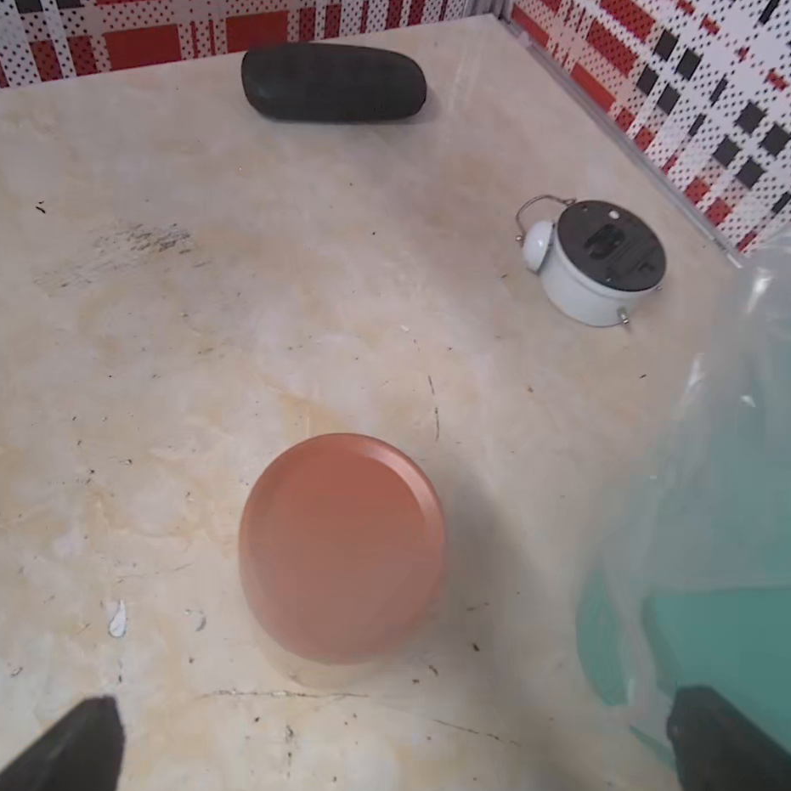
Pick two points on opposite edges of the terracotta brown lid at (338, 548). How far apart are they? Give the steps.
Physical size ≈ 7.7 cm
Edge pixels: (240, 548), (443, 548)
Size in the image = 443 − 240 = 203 px
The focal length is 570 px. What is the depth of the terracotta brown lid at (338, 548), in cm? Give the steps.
Distance from the camera = focal length × physical size / size in the image = 570 × 7.7 / 203 = 21.6 cm
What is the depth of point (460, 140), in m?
0.53
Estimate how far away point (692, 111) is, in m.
0.56
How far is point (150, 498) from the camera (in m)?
0.33
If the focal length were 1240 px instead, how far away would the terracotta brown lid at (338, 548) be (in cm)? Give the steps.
Distance from the camera = focal length × physical size / size in the image = 1240 × 7.7 / 203 = 47.0 cm
